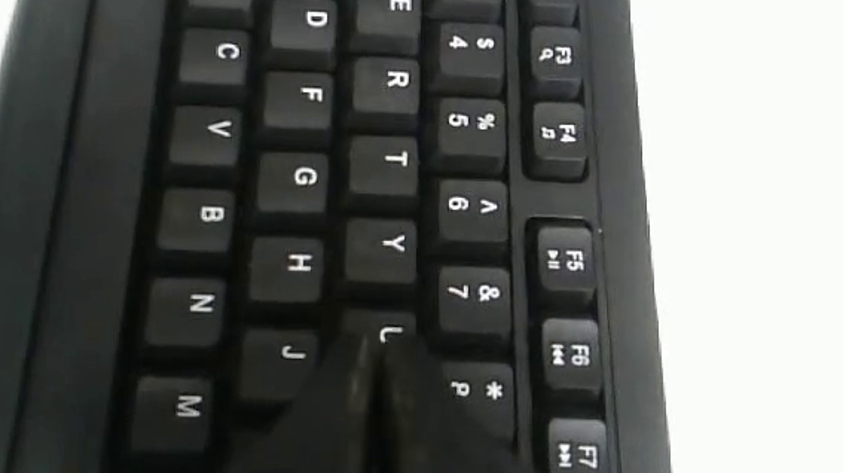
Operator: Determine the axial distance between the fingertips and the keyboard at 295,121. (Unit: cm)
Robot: 5.3
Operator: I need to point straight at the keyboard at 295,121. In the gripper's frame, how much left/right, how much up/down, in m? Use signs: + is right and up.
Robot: [-0.017, 0.038]
